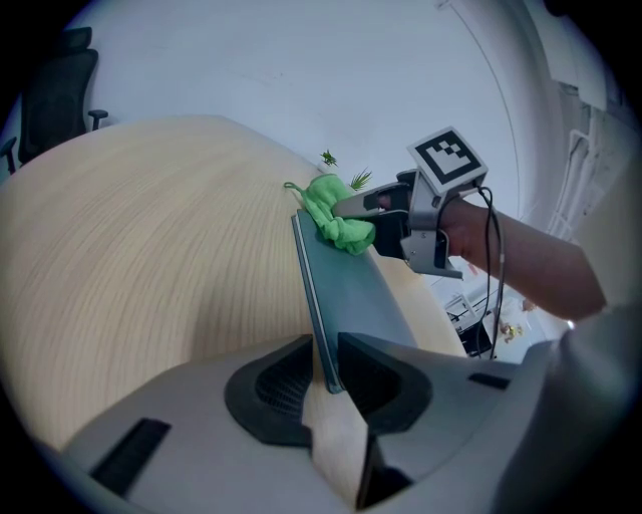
Between the surface at (398, 236) and the surface at (197, 309), what's closest to the camera? -> The surface at (197, 309)
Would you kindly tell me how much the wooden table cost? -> I'm afraid I can't tell the table's price from the photo.
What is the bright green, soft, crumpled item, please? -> A cloth
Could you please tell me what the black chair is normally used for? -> Sitting on
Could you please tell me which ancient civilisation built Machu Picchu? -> The Inca
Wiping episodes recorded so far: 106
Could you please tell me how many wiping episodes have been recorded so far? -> So far, 106 wiping episodes have been recorded.
